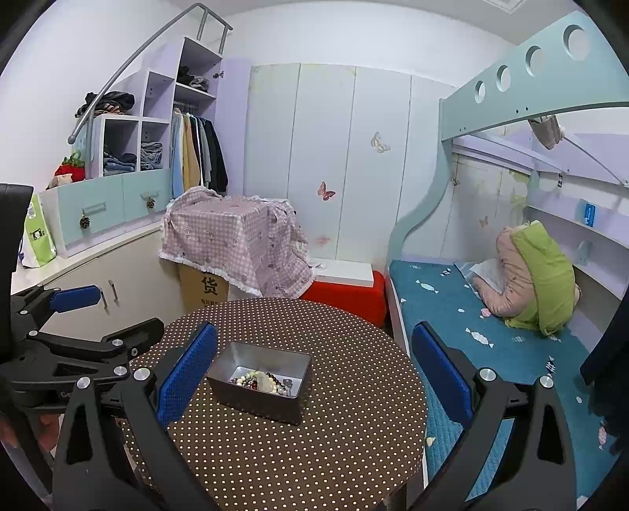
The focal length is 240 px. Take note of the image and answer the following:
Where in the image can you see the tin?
[262, 387]

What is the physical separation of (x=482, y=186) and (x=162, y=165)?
85.11 inches

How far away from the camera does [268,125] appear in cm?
154.8

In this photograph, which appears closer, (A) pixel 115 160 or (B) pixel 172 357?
(B) pixel 172 357

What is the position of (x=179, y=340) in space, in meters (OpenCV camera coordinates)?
(-0.293, 0.185, 0.447)

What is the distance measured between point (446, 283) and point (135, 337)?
161.3 centimetres

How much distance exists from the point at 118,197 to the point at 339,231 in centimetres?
142.4

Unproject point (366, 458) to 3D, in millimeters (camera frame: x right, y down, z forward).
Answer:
(74, 285, 247)

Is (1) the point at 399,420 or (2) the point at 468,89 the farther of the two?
(2) the point at 468,89

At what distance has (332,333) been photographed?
0.532 meters

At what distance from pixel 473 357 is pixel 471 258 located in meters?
1.092

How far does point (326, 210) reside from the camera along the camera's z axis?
5.608 feet

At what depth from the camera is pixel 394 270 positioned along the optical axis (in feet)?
5.190

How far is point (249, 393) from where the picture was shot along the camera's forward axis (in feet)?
0.945

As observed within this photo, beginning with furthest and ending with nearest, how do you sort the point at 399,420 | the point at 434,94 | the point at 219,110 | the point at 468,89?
the point at 219,110 > the point at 434,94 > the point at 468,89 > the point at 399,420

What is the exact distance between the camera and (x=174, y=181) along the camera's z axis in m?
1.173

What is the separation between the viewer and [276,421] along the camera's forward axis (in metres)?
0.307

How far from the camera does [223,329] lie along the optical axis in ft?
1.683
